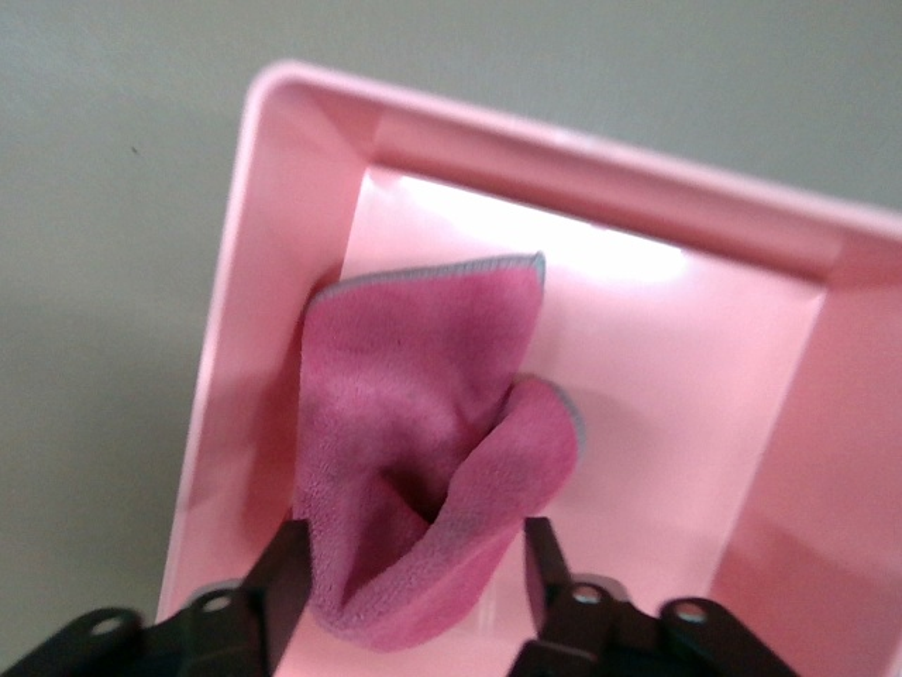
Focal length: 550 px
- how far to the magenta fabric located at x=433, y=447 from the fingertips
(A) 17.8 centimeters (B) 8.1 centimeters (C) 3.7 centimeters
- B
